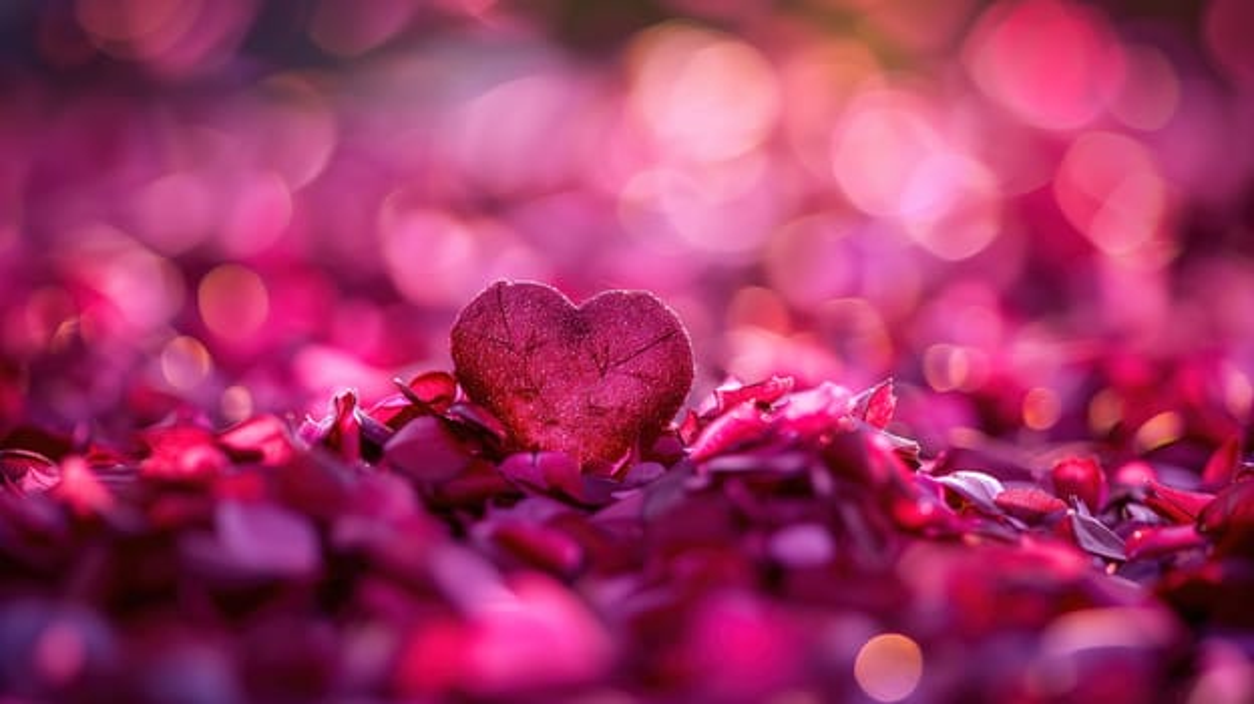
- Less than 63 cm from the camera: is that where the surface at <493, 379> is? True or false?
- True.
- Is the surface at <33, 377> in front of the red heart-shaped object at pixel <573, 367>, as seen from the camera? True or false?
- False.
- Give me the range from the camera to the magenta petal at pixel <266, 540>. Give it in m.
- 0.353 m.
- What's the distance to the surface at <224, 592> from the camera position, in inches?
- 13.8 in.
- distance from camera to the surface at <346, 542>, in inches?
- 13.9 in.
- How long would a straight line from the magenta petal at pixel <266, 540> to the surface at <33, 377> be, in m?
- 0.184 m.
